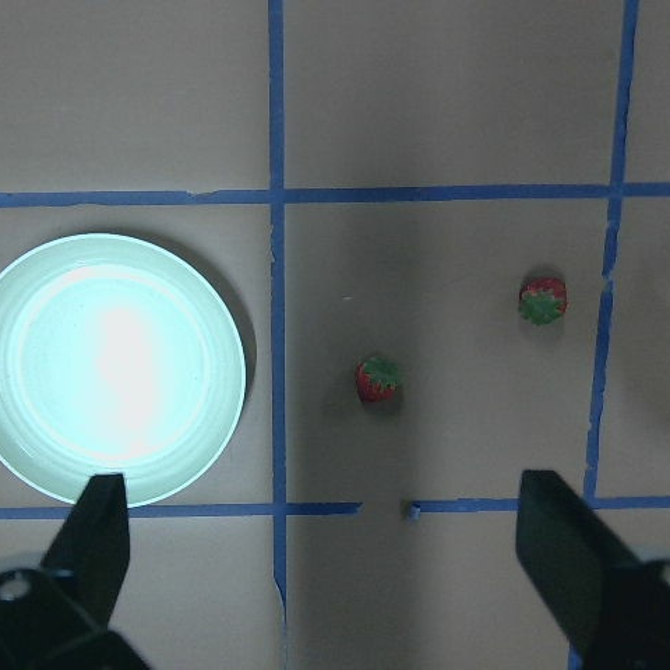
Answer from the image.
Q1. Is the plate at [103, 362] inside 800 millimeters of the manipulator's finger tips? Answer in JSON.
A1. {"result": true}

